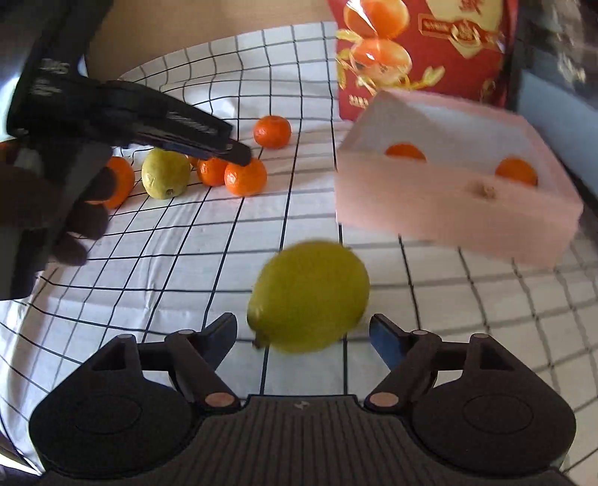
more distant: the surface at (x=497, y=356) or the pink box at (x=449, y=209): The pink box at (x=449, y=209).
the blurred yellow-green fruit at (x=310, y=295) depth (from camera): 117mm.
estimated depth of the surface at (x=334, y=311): 119mm.
